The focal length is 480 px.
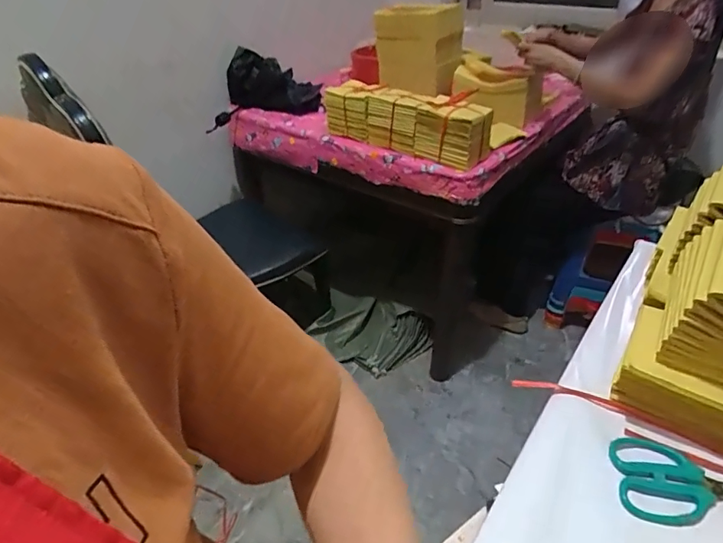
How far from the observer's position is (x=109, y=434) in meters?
0.173

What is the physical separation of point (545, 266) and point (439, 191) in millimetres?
955

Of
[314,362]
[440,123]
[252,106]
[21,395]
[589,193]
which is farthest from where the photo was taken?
[252,106]

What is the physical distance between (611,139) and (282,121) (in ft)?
3.659

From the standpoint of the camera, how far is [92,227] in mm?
168

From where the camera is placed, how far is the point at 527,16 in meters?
2.189

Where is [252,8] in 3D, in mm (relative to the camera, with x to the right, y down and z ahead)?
(-341, -822, 1484)

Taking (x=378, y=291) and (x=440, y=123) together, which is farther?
(x=378, y=291)

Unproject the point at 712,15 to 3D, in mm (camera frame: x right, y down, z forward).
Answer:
(887, -645, 1195)

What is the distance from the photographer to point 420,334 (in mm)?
1853

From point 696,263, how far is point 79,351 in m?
0.668

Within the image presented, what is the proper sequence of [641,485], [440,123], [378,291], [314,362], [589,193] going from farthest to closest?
[378,291]
[589,193]
[440,123]
[641,485]
[314,362]

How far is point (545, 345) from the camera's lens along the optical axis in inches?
74.97

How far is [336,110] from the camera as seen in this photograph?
153.1cm

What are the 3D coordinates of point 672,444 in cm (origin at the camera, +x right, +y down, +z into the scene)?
(32.7, 18.2, 51.0)

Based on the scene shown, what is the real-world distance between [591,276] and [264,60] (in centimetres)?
148.5

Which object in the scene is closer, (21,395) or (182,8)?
(21,395)

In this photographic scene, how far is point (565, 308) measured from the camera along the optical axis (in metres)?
1.993

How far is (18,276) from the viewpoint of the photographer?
15.0cm

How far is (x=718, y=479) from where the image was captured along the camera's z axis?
471mm

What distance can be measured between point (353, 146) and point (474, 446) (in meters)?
1.005

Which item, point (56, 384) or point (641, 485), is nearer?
point (56, 384)

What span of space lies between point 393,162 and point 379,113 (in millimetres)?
148
